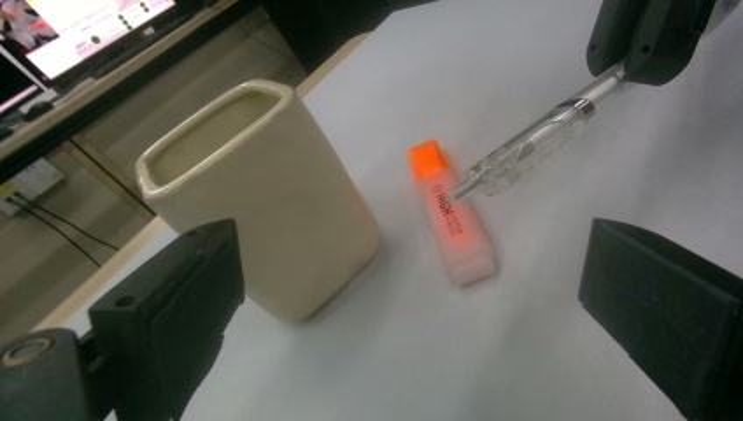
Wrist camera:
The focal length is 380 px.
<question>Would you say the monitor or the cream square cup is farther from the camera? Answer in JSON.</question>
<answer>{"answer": "monitor"}</answer>
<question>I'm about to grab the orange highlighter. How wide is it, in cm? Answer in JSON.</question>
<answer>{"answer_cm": 2.4}</answer>
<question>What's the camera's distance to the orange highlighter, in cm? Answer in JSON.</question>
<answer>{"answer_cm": 21.0}</answer>
